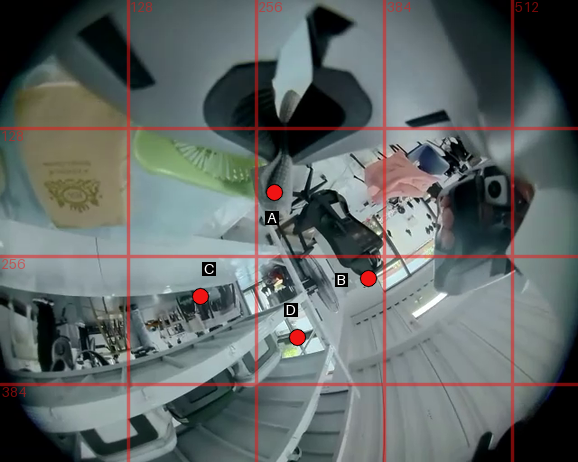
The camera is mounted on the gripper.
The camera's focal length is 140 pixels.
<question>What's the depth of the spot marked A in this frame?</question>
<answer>Roughly 0.09 meters from the viewpoint.</answer>
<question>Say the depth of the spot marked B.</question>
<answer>Roughly 3.04 meters from the viewpoint.</answer>
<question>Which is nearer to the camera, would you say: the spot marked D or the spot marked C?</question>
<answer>The spot marked C is closest.</answer>
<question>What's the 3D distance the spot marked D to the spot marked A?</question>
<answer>~5.49 meters</answer>
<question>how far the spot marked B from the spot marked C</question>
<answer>Estimated: 4.14 meters.</answer>
